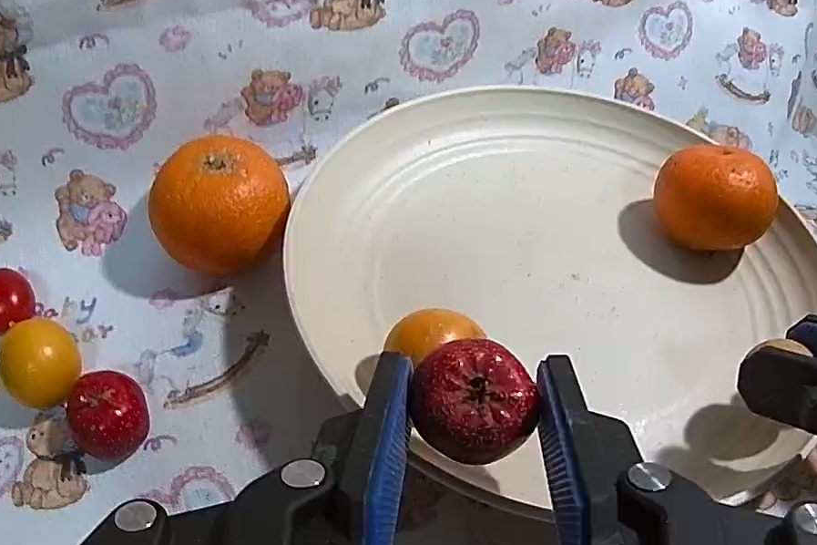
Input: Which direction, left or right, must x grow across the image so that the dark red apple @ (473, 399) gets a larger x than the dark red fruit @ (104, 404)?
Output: right
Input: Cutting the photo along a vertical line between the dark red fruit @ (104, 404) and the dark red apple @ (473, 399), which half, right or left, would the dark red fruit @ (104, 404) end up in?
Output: left
